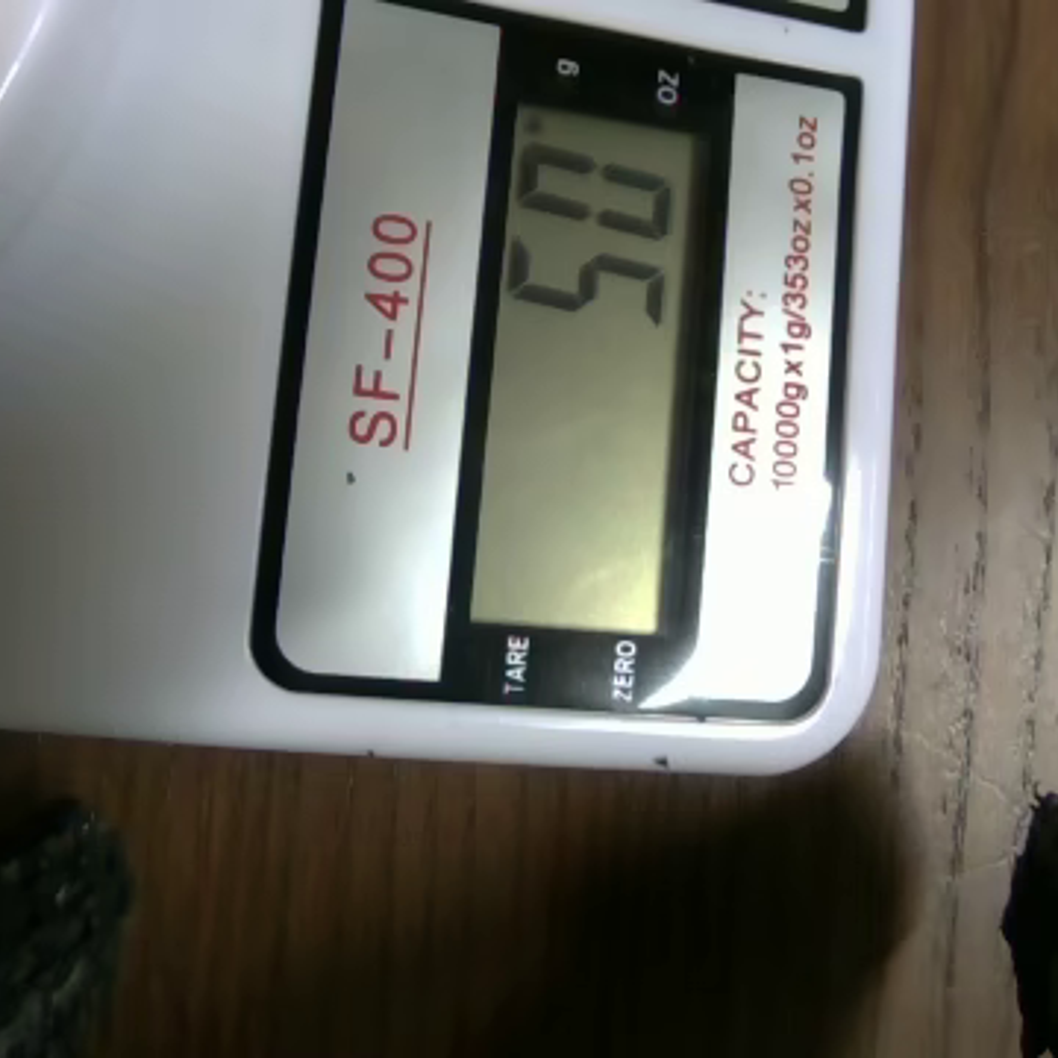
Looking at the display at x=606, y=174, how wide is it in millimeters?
Approx. 18 mm.
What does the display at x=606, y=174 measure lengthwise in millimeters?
Approx. 52 mm.
